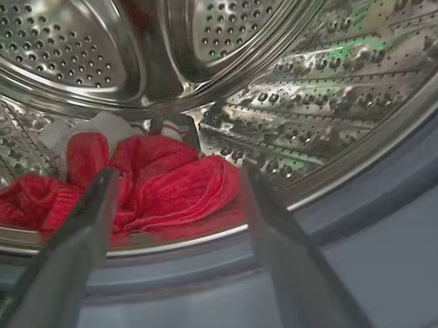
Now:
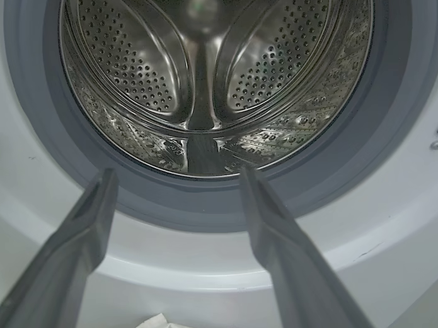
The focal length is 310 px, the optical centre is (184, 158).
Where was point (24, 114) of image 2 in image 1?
out of view
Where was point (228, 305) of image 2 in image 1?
out of view
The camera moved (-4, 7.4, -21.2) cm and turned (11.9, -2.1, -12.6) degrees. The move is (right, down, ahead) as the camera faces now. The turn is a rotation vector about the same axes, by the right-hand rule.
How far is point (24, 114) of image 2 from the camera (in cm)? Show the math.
Match in image 1: out of view, so can't triangulate
Depth ≈ 27.4 cm
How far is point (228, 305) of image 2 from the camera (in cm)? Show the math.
Match in image 1: out of view, so can't triangulate
Depth ≈ 39.2 cm
